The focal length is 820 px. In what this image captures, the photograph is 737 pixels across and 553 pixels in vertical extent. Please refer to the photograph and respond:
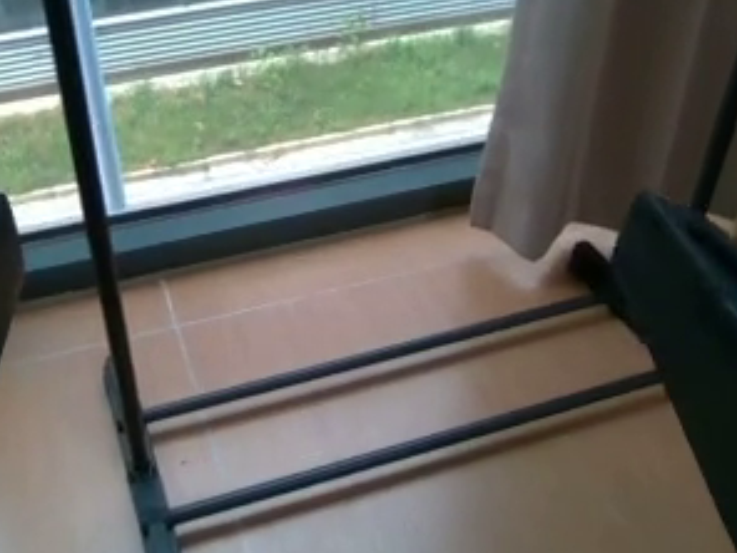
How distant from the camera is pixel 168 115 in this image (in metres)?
1.199

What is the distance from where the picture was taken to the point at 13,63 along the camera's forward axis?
1.046 meters

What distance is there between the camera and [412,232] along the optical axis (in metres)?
1.457

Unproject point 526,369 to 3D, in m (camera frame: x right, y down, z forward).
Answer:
(0.216, 0.132, 1.201)

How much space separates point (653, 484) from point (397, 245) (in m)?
0.580

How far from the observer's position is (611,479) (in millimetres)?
1039

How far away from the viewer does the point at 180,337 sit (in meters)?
1.209

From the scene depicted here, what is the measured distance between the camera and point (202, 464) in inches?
40.35

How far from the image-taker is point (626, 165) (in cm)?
122.8

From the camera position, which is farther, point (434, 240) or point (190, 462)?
point (434, 240)

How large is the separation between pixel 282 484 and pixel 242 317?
33.1cm

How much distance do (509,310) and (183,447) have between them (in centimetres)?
54.7

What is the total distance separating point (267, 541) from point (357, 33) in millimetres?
740

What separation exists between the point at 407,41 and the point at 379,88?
0.085 meters

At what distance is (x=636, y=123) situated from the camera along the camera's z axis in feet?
3.882

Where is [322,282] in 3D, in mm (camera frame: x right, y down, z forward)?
(-82, 9, 1329)

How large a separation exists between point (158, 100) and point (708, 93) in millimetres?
765

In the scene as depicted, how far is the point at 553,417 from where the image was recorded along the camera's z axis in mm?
1121

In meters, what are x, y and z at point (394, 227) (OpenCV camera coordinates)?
(0.038, -0.087, 1.464)
